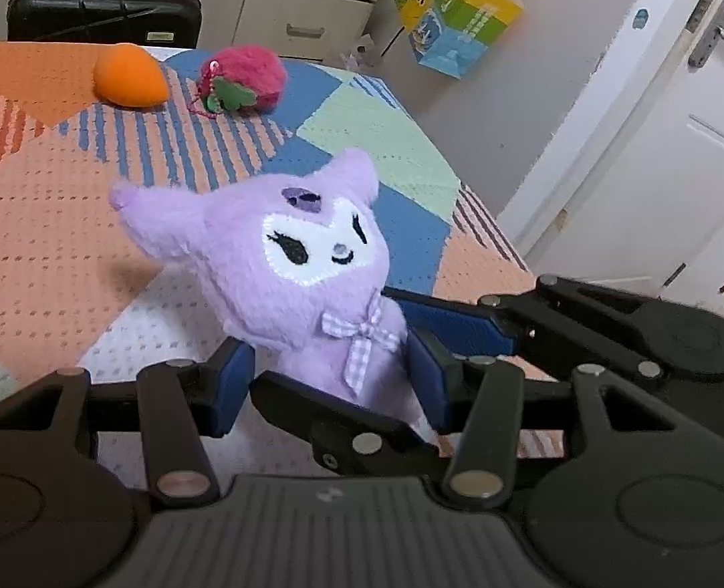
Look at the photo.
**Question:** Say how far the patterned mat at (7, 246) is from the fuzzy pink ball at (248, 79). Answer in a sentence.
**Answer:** In the real scene, the patterned mat at (7, 246) and the fuzzy pink ball at (248, 79) are separated by 179 millimeters, point to point.

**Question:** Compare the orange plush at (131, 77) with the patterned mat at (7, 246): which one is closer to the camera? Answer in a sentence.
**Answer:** Of the orange plush at (131, 77) and the patterned mat at (7, 246), the lower depth value goes to the patterned mat.

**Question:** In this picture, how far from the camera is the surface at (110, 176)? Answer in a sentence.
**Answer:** The depth of the surface at (110, 176) is 242 millimeters.

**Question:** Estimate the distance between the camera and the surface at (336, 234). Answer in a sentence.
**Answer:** The z-distance from the camera to the surface at (336, 234) is 168 millimeters.

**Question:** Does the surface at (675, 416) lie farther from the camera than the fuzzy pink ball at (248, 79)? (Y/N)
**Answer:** N

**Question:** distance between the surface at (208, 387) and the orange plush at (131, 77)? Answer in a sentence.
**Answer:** The real-world distance between the surface at (208, 387) and the orange plush at (131, 77) is approximately 243 millimeters.

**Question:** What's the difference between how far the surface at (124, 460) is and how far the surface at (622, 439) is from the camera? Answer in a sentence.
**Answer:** Compared with the surface at (622, 439), the surface at (124, 460) is farther from the lens by 93 millimeters.

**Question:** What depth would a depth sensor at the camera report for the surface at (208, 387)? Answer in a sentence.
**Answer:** The distance from the camera to the surface at (208, 387) comes out to 109 millimeters.

